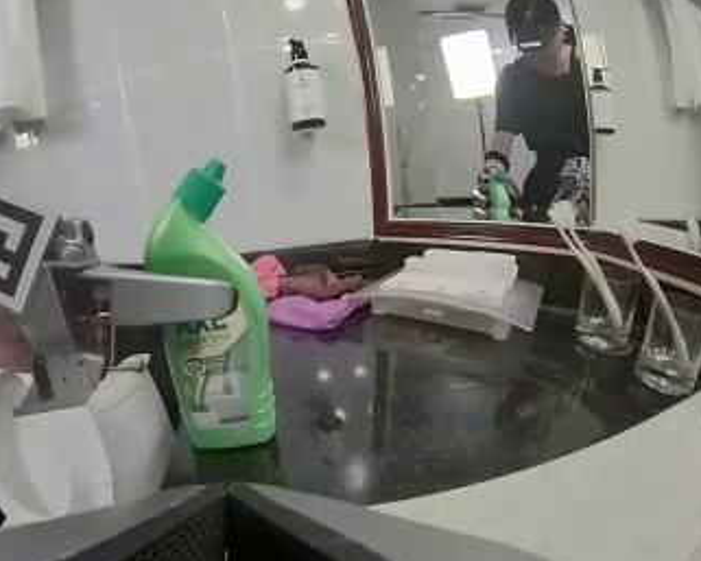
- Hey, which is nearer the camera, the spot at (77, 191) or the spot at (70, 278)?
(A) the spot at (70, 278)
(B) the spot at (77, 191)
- (A) the spot at (70, 278)
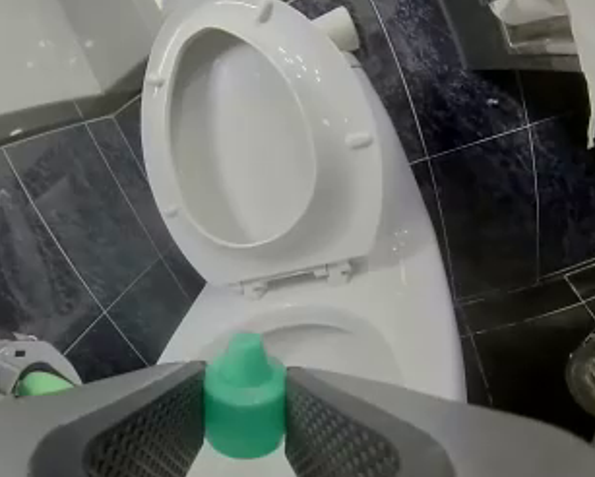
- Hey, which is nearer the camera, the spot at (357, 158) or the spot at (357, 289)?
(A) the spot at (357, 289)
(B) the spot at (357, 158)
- (B) the spot at (357, 158)
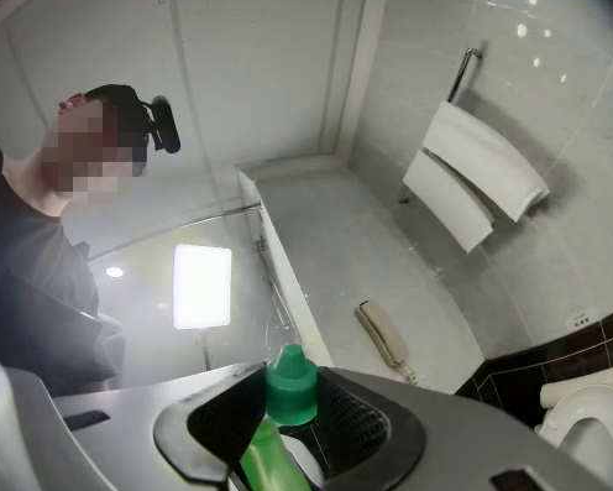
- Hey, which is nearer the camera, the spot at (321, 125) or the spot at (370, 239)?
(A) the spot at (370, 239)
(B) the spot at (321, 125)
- (A) the spot at (370, 239)
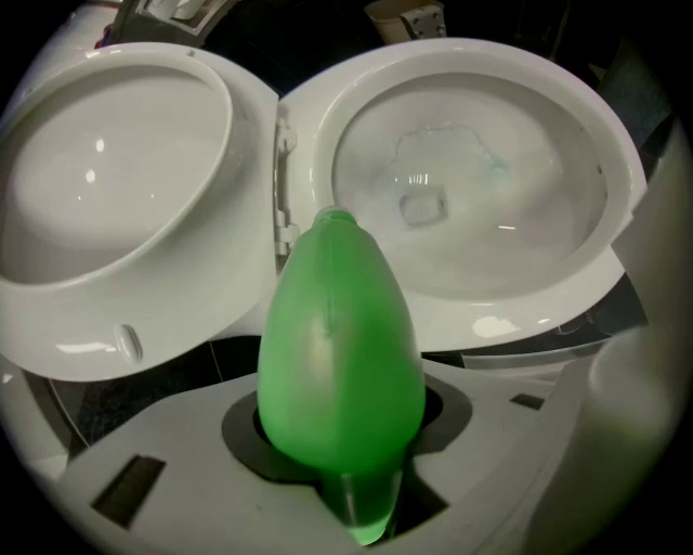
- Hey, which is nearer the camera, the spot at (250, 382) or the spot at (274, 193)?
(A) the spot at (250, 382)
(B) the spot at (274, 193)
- (A) the spot at (250, 382)
